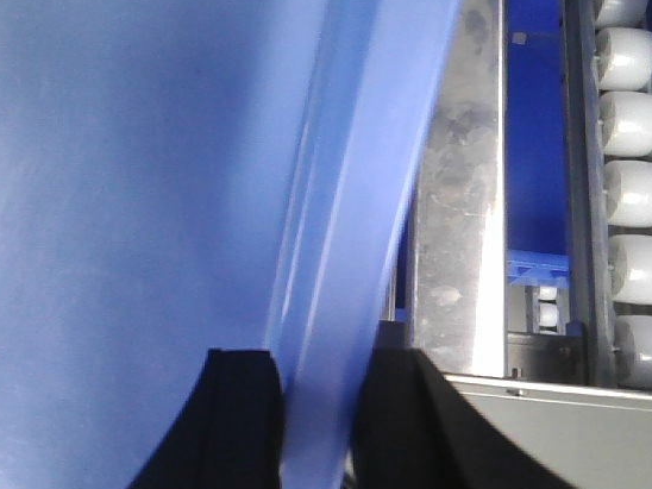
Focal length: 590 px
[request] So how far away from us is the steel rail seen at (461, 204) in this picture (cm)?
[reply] Roughly 24 cm.
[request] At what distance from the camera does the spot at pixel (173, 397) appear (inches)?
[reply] That's 7 in.
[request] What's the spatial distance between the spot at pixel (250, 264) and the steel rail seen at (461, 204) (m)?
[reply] Around 0.11 m, point to point.
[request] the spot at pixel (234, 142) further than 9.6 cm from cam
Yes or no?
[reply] yes
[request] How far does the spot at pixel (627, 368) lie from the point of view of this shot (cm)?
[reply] It's roughly 24 cm from the lens.
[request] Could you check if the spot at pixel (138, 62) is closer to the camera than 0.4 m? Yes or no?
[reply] yes
